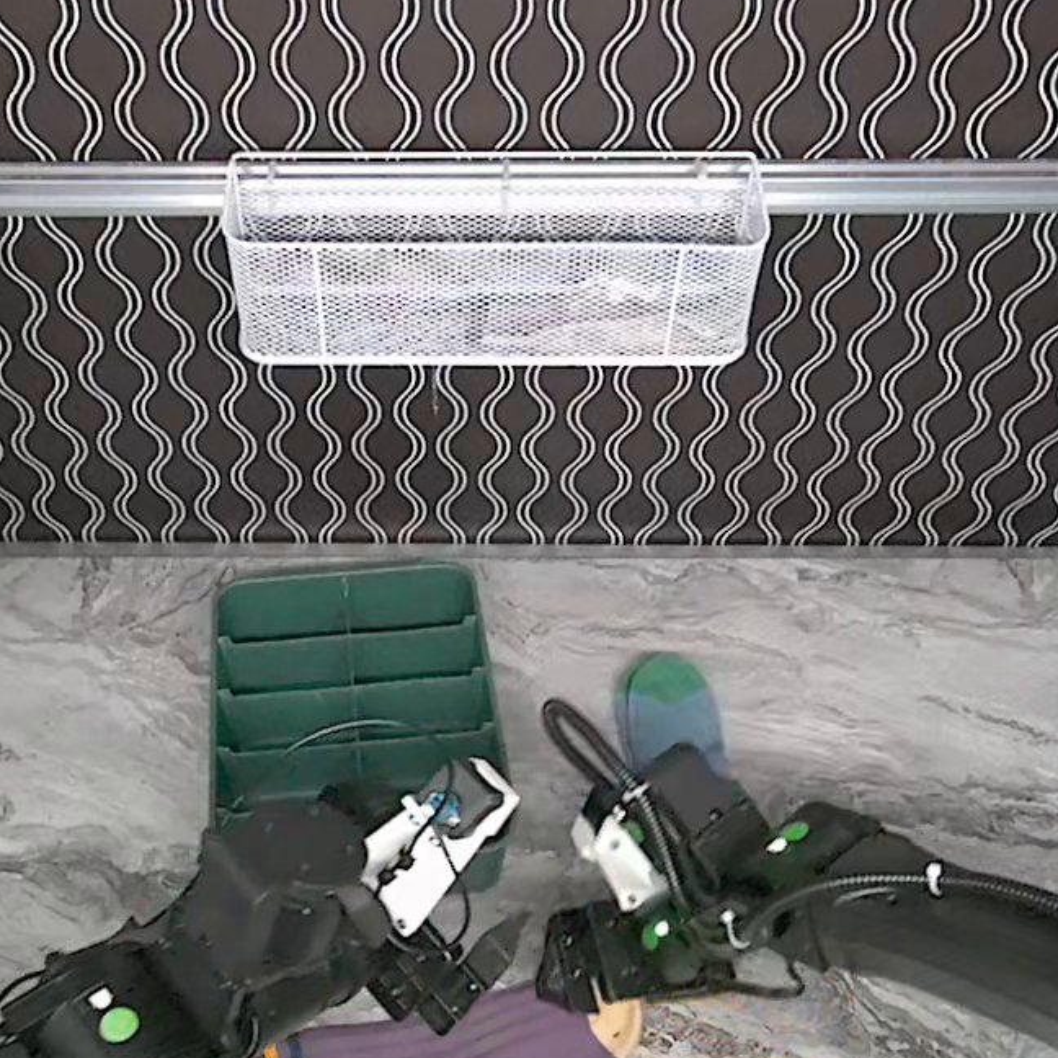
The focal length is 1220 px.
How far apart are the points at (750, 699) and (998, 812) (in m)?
0.228
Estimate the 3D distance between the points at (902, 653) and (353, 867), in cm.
77.9
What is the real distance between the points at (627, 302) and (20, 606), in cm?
64.1
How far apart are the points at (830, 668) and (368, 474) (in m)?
0.482
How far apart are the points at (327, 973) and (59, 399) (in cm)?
74.8
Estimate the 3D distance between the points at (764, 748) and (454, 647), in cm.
29.1
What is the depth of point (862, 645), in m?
1.163
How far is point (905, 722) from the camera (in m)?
1.101
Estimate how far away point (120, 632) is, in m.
1.165
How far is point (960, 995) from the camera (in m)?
0.559
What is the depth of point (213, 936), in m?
0.526
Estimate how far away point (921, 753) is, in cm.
108.6
